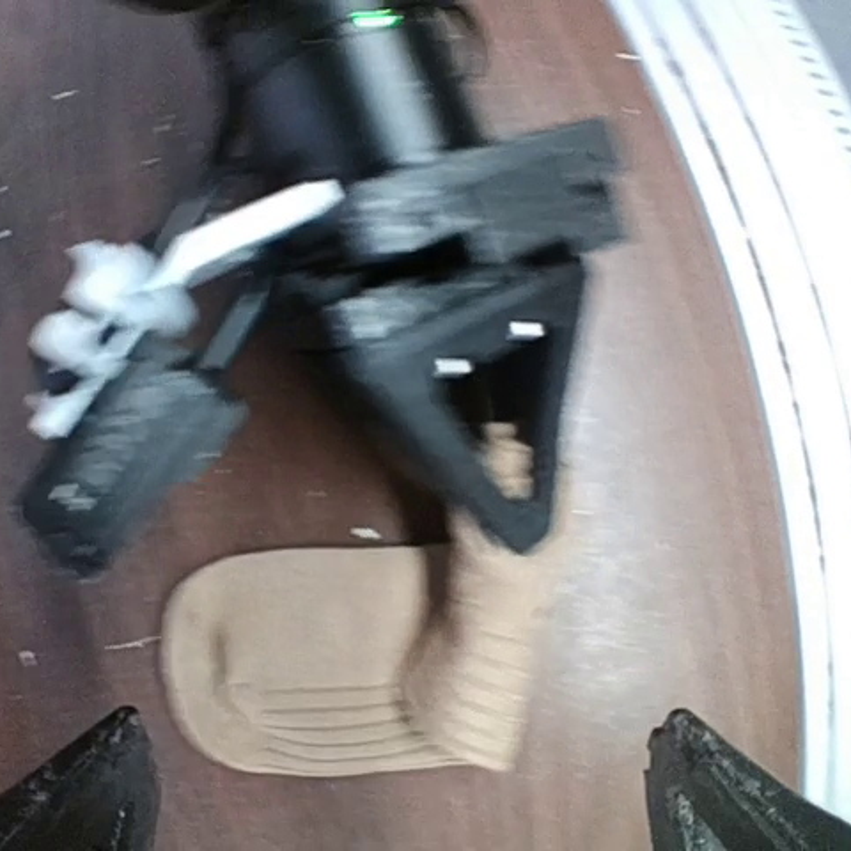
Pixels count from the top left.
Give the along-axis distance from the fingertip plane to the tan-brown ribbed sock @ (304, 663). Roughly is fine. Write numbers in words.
seven centimetres
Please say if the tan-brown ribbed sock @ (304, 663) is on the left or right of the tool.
left
